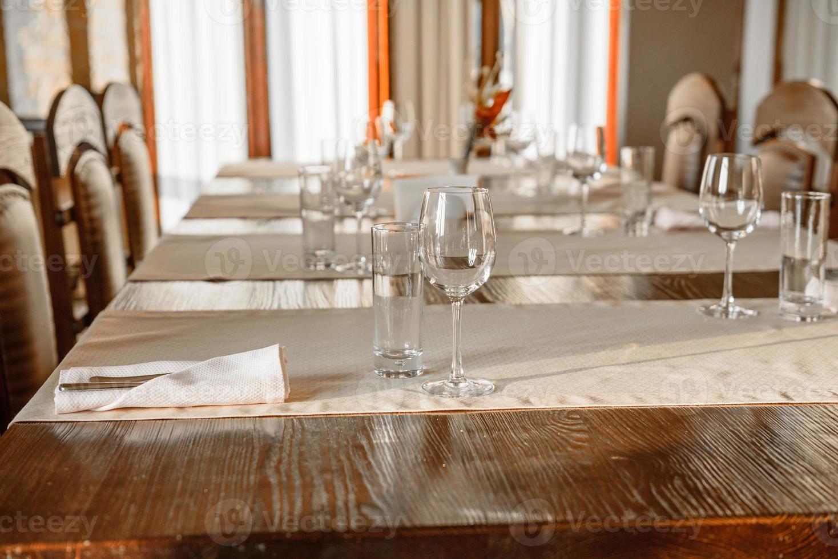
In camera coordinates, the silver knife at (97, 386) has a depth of 1.34 meters.
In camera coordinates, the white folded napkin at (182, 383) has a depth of 1.34 meters.
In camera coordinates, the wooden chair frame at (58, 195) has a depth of 2.36 meters.
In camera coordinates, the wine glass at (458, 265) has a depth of 1.33 meters.
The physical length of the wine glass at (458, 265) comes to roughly 0.20 meters.
